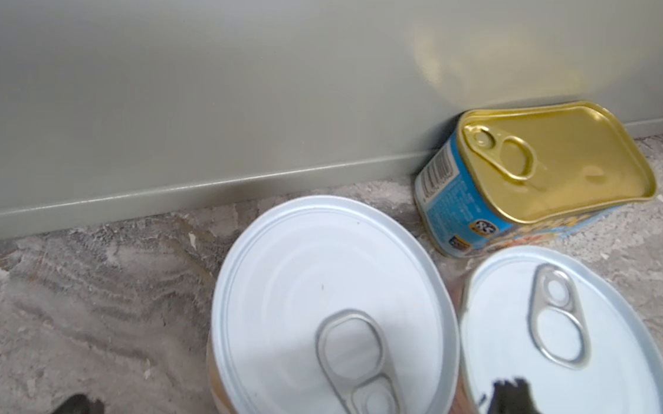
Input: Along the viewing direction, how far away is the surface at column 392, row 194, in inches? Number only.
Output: 8.8
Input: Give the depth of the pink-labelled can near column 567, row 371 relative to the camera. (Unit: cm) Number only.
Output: 14.0
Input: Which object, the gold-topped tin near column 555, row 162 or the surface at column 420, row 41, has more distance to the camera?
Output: gold-topped tin near column 555, row 162
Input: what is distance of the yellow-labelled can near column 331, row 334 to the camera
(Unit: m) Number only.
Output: 0.121
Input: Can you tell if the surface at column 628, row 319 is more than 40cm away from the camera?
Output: No
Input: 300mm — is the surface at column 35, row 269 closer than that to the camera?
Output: Yes
